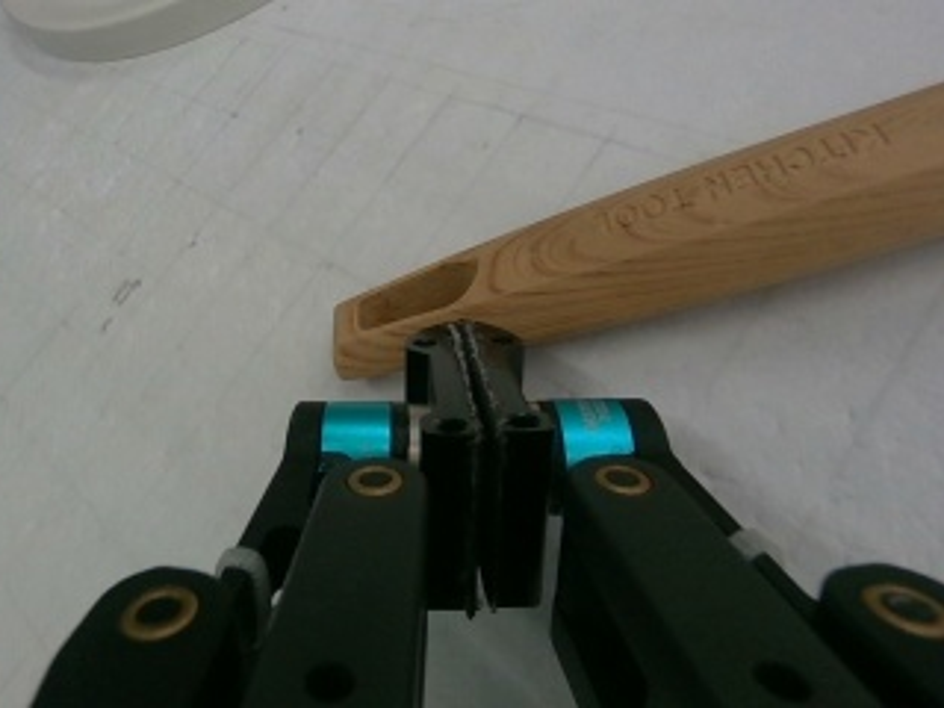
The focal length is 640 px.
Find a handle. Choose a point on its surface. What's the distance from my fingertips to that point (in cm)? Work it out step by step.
Where the fingertips would meet: pixel (442, 390), depth ≈ 11.2 cm
Handle: pixel (712, 222), depth ≈ 9.3 cm
Forward = object depth - fingertip depth = 9.3 - 11.2 = -1.9 cm
Right of the fingertips ≈ 3.8 cm
Down from the fingertips ≈ -2.6 cm
Distance = sqrt(forward^2 + right^2 + down^2) = sqrt((-1.9)^2 + 3.8^2 + (-2.6)^2) = 5.0 cm
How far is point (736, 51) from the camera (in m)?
0.12
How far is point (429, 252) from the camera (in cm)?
12.9
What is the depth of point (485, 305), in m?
0.10
